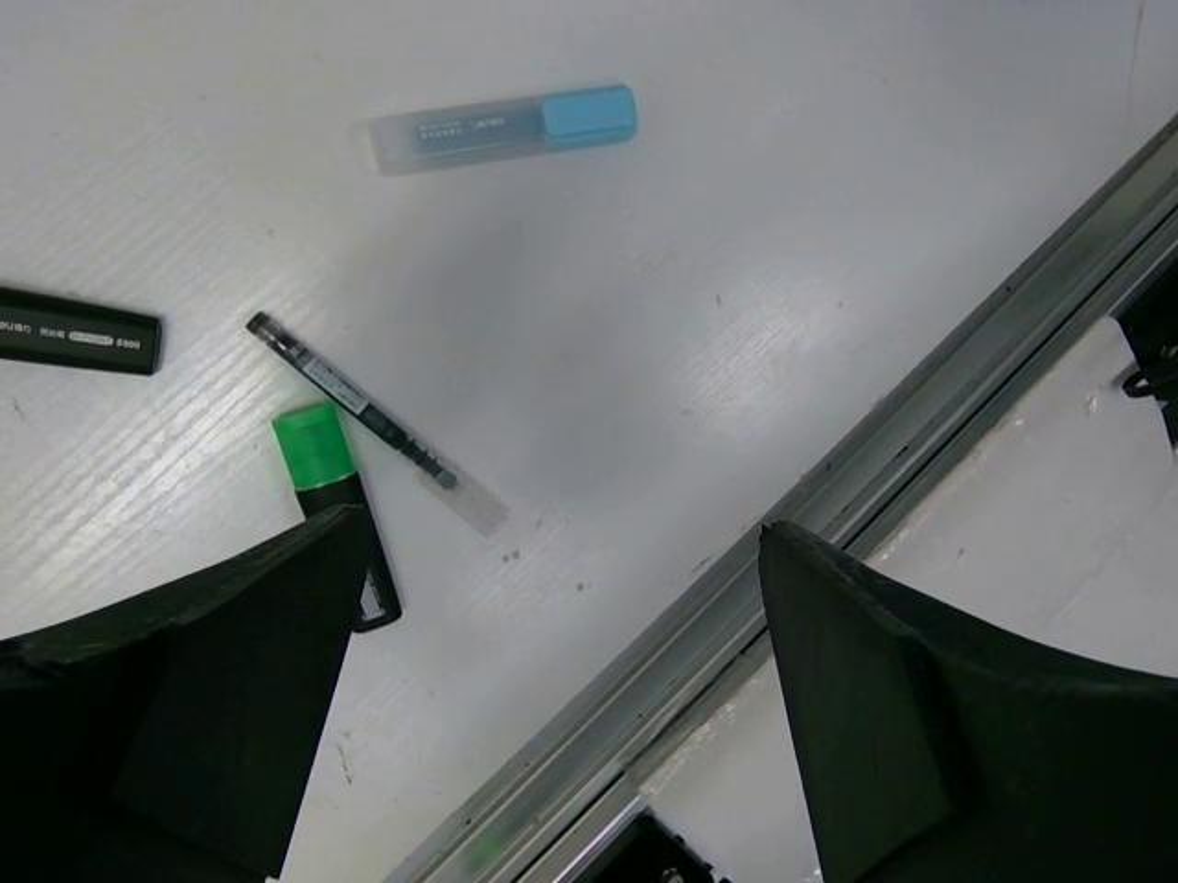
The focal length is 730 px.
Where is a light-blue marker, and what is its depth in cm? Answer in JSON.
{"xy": [586, 118], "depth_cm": 31.7}
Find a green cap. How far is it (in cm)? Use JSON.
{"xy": [313, 442], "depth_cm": 30.3}
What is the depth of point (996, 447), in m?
0.430
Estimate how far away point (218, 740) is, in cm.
9.2
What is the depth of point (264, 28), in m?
0.283
